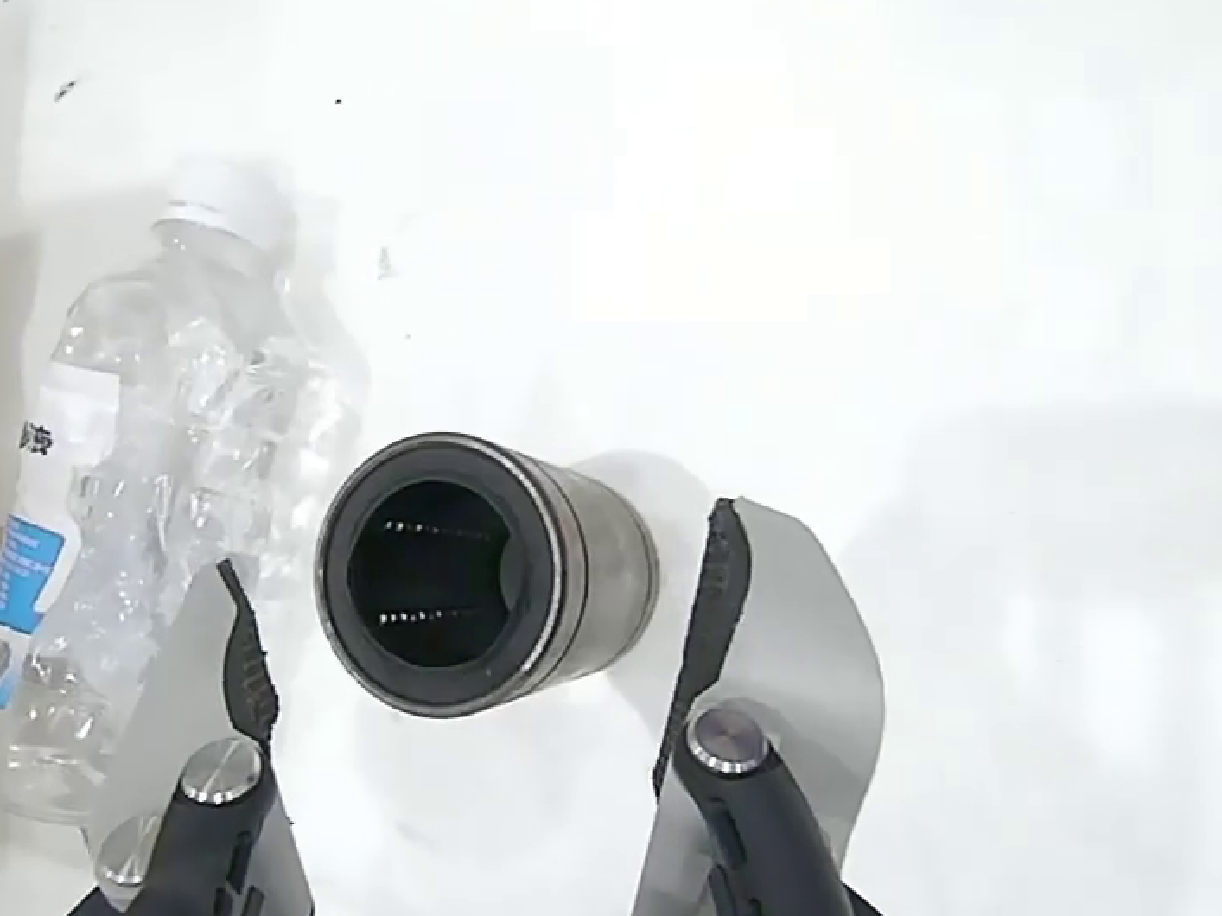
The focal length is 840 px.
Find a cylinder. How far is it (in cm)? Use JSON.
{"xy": [427, 534], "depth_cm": 17.4}
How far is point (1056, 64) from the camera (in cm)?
17.1
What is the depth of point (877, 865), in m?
0.186
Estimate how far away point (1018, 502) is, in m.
0.173
